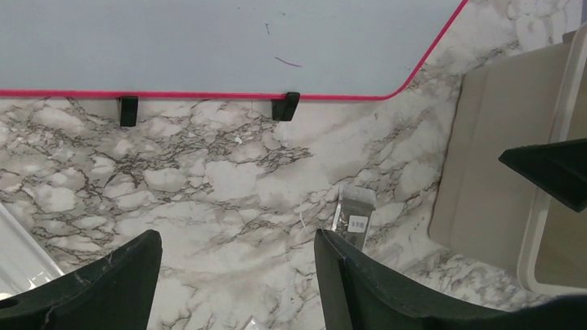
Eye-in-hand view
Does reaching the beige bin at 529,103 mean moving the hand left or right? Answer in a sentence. For alignment with the beige bin at 529,103, the direction of travel is right.
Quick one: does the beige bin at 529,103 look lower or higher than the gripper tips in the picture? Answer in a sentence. The beige bin at 529,103 is higher in the picture.
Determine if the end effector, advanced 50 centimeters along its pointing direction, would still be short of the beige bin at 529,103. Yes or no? no
